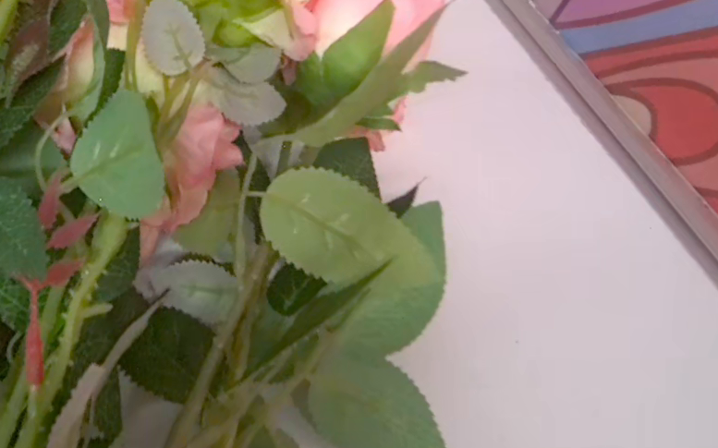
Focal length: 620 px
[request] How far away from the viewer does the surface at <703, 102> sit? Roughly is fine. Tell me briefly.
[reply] Approximately 15 inches.
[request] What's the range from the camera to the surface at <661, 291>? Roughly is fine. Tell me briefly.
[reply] Looks like 11 inches.
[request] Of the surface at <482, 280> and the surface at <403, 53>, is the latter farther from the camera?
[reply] no
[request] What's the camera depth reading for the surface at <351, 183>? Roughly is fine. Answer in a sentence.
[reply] It's roughly 7 inches from the lens.
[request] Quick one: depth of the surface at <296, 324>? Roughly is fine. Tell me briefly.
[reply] 7 inches.
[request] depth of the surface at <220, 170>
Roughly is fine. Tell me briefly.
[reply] Looks like 8 inches.
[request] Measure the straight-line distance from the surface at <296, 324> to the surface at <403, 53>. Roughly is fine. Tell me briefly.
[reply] Estimated: 3 inches.
